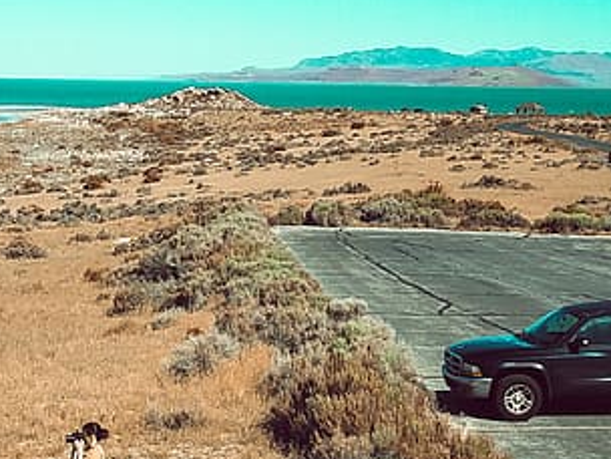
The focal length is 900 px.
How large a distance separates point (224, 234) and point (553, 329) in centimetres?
1598

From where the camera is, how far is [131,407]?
15.2 meters

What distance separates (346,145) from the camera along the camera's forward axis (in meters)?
78.5

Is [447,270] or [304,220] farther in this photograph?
[304,220]

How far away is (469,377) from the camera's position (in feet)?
48.7

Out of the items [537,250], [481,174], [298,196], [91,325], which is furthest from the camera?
[481,174]

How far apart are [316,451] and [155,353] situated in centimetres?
718

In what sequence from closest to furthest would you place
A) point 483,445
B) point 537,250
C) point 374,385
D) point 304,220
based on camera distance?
point 483,445, point 374,385, point 537,250, point 304,220

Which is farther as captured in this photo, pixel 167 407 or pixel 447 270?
pixel 447 270

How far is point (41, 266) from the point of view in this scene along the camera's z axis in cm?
2914

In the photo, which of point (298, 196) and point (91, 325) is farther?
point (298, 196)

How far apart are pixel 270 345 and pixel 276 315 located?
1.52 meters

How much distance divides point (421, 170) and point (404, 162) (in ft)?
13.6

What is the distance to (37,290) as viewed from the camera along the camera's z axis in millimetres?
25549

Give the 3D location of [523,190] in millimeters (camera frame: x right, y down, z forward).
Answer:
(11719, -2155, 52924)

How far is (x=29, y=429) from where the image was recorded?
45.5 feet

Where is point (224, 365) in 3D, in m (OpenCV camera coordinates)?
(-1.60, 2.60, 17.07)

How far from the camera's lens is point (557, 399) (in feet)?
49.1

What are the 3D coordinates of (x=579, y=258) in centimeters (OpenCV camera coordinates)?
(903, 101, 3263)

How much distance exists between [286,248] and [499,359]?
633 inches

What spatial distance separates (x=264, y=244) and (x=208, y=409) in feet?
45.4

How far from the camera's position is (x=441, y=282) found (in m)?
26.9

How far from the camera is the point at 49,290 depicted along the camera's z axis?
25.5 meters
